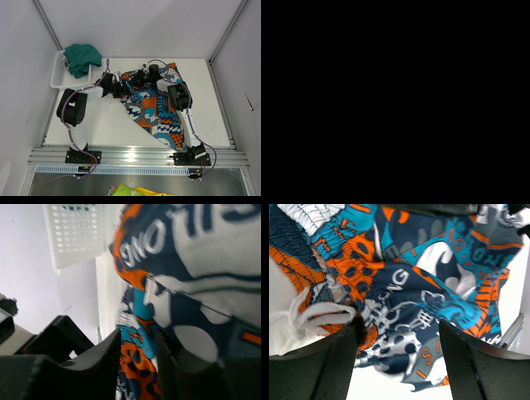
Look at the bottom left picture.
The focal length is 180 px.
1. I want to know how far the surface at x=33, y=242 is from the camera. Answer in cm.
Approx. 57.6 centimetres
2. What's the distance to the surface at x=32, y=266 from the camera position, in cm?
Approx. 61.3 centimetres
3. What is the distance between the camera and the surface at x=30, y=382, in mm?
Approx. 31 millimetres
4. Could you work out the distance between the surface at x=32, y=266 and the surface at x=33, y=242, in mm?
Approx. 78 millimetres
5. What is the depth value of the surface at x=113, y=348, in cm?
Approx. 8.8 centimetres
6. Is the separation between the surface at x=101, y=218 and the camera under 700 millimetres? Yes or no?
Yes
